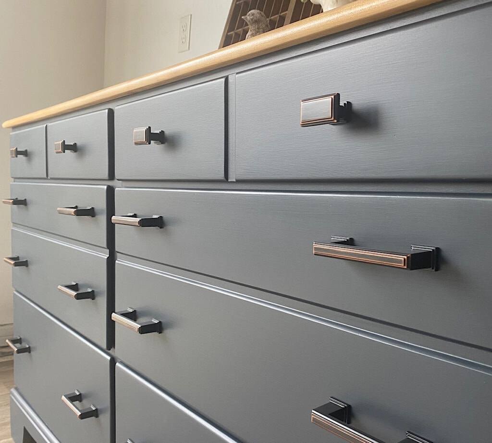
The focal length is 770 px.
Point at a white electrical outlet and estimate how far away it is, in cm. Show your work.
Location: (184, 33)
Endpoints: (182, 52), (186, 15)
Size in pixels = sqrt((186 - 182)^2 + (52 - 15)^2) = 37 px
Real size: about 10.5 cm
Distance from the camera = focal length * real size / size in pixels = 770 * 10.5 / 37 = 218.5 cm
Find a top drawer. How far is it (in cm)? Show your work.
Location: (180, 135)
Endpoints: (116, 158), (224, 116)
Size in pixels = sqrt((224 - 116)^2 + (158 - 116)^2) = 116 px
Real size: about 19.0 cm
Distance from the camera = focal length * real size / size in pixels = 770 * 19.0 / 116 = 126.1 cm
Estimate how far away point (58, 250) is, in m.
1.661
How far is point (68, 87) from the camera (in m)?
2.726
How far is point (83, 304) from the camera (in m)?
1.562
